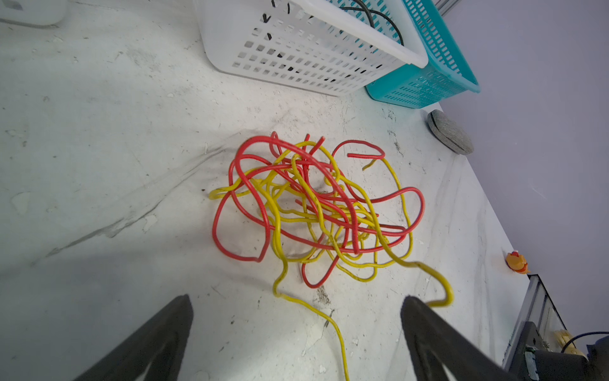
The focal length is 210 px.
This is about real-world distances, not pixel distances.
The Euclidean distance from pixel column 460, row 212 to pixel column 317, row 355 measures 39.5 cm.
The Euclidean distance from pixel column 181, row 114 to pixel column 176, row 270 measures 11.2 cm.
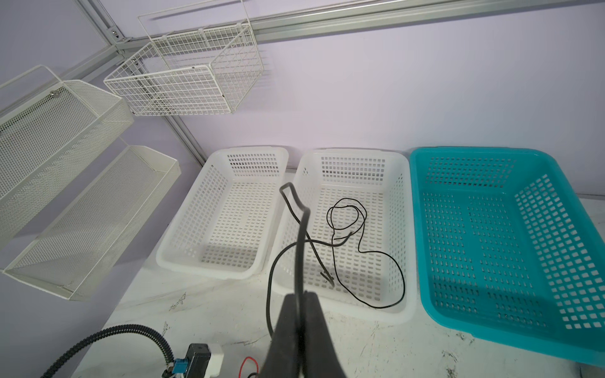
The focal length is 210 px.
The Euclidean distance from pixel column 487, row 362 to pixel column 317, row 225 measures 37.9 cm.
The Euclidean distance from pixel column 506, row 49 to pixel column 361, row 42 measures 22.7 cm.
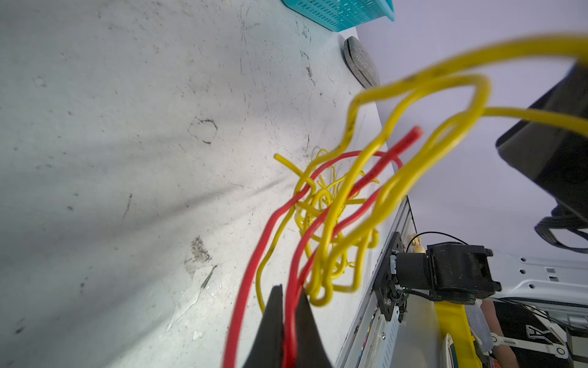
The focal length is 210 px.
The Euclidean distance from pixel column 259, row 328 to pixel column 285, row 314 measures 1.1 cm.
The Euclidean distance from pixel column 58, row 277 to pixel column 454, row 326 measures 92.8 cm.
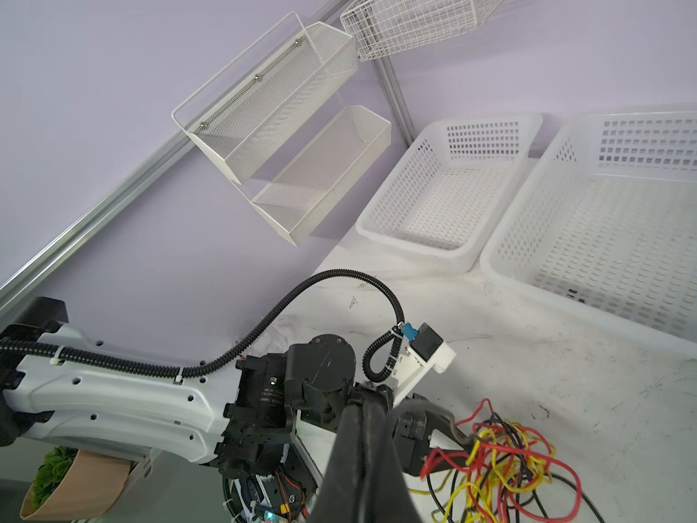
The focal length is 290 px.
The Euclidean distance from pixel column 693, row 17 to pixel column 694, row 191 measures 21.8 cm.
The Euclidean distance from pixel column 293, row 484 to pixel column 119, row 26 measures 72.8 cm.
